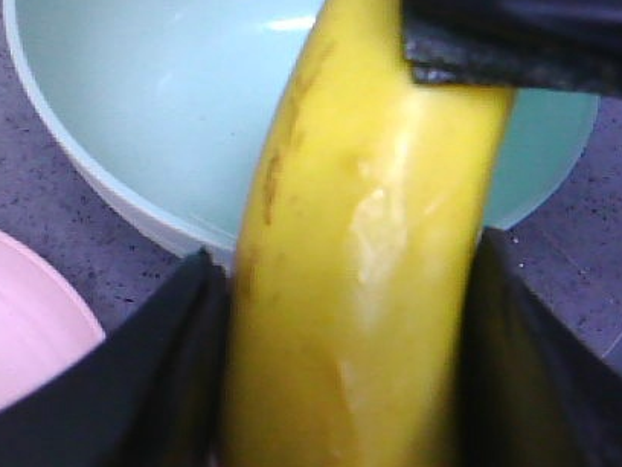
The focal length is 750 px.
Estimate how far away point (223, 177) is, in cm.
29.9
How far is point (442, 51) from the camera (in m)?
0.109
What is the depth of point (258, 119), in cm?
32.0
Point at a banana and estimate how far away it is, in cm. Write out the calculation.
Pixel: (363, 212)
Edge pixels: (260, 164), (485, 195)
Apparent size = √((485 − 260)² + (195 − 164)²) = 227 px
Physical size ≈ 3.5 cm
Depth = focal length × physical size / apparent size = 750 × 3.5 / 227 = 11.6 cm
